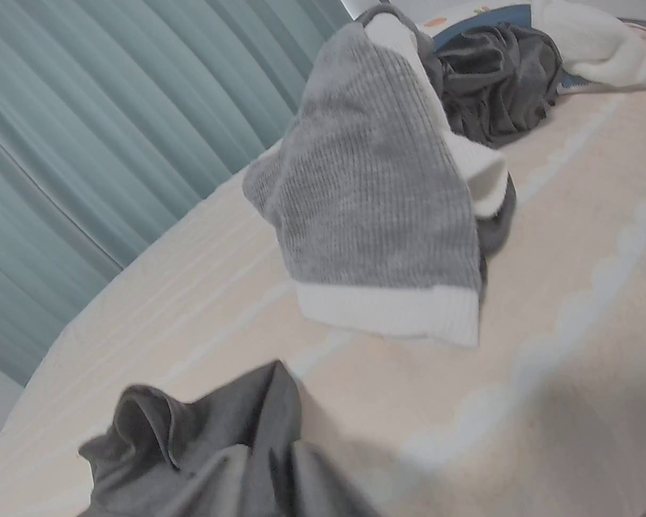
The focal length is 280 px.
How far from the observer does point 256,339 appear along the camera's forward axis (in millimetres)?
182

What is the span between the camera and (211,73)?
3.527 feet

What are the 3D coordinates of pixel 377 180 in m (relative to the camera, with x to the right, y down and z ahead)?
(0.027, -0.038, 0.136)

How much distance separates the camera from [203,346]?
0.207 meters

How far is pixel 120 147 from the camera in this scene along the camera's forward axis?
1.052 metres

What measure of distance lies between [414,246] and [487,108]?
0.161 m

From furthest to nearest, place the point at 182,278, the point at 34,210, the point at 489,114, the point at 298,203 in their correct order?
the point at 34,210, the point at 182,278, the point at 489,114, the point at 298,203

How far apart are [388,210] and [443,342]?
6.4 centimetres

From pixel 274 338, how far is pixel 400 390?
92mm

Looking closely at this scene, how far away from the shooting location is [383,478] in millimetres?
83

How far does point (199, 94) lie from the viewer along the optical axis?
1093mm

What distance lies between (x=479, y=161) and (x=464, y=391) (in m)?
0.103

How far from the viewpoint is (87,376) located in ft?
1.005

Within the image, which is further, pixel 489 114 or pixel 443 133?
pixel 489 114

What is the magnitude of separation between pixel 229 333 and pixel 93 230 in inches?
57.74

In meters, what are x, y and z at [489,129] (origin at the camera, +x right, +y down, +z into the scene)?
(0.139, -0.107, 0.210)

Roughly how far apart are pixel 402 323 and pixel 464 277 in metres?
0.034

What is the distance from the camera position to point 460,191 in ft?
0.388

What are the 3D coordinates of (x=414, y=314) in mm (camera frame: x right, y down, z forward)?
(42, 24, 123)

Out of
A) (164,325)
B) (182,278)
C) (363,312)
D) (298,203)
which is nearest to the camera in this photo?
(363,312)

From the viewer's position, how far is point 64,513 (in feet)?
0.348

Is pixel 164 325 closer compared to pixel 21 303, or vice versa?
pixel 164 325

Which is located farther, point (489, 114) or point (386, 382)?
point (489, 114)
